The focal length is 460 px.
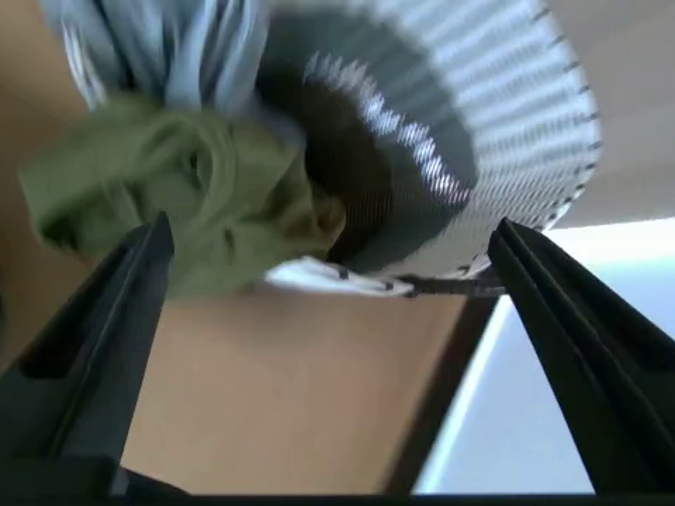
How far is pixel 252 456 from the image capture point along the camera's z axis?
0.746m

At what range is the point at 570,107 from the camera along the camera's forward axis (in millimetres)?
538

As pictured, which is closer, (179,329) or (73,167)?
(73,167)

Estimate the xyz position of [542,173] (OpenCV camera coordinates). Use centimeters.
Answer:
(24.6, -9.6, 57.2)

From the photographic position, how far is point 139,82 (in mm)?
310

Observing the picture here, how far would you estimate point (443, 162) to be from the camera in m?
0.680

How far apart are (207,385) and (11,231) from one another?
1.193ft

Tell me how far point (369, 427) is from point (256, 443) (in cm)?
22.1

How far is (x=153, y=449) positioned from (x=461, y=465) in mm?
507

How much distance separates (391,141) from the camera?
2.399ft

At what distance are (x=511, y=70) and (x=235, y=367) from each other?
58.3cm

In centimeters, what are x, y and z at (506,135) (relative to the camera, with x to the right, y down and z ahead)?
(21.4, -15.0, 59.9)

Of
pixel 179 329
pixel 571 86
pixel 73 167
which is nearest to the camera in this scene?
pixel 73 167

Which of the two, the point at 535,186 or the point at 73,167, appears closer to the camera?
the point at 73,167

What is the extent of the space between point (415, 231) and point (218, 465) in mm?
484

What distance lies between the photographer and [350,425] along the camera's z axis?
0.840m

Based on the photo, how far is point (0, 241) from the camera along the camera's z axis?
1.931 ft

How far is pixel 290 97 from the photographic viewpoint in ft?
2.393

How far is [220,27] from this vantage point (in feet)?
1.042

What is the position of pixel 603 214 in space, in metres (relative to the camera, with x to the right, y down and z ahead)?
(0.482, -0.070, 0.865)

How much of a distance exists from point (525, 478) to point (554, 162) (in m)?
0.466

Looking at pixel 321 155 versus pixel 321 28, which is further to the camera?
pixel 321 155

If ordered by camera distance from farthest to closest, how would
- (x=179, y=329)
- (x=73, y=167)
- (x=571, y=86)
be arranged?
(x=179, y=329)
(x=571, y=86)
(x=73, y=167)
